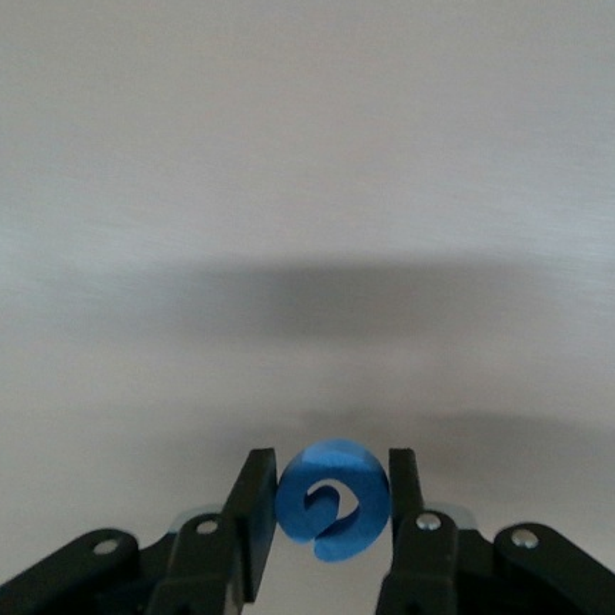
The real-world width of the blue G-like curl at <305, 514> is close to 3.0 cm.
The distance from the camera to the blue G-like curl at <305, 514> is 14.1 cm.
